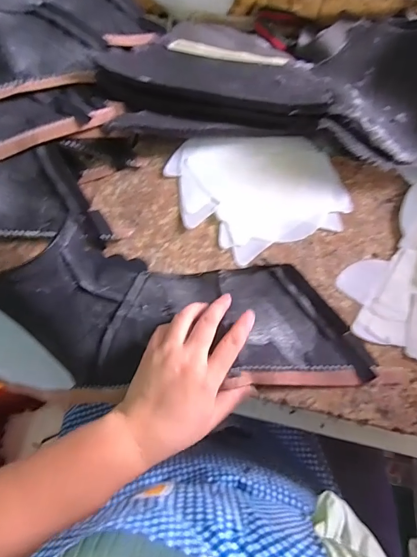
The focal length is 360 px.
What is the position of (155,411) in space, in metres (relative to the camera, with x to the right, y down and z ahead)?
(-0.042, 0.106, 0.288)

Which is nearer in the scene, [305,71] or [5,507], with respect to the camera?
[5,507]

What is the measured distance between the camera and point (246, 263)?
39.5 cm

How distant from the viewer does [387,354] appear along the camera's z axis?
1.210 ft

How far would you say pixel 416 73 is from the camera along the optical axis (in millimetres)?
433

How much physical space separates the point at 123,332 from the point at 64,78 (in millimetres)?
312

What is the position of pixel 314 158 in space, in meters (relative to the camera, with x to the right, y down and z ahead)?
(0.130, -0.147, 0.433)

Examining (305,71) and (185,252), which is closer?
(185,252)

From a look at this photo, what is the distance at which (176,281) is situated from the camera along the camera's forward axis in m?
0.380

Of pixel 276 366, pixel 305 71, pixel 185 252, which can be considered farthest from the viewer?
pixel 305 71

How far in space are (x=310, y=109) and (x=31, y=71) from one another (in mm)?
327

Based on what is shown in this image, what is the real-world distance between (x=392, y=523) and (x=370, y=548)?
0.207 m

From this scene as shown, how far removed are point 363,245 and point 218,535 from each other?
1.030 feet

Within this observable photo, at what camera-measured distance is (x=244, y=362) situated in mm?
346

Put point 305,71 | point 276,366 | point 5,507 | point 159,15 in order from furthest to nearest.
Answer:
1. point 159,15
2. point 305,71
3. point 276,366
4. point 5,507

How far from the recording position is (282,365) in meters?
0.351

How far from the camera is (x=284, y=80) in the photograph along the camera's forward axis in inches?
16.60

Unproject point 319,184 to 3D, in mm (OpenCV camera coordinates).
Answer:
(133, -113, 424)

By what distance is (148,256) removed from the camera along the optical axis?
0.397 m

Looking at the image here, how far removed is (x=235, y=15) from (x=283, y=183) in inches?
11.94

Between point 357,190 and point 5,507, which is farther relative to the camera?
point 357,190

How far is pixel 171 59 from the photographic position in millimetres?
444

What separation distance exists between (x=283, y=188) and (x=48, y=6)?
37.4cm
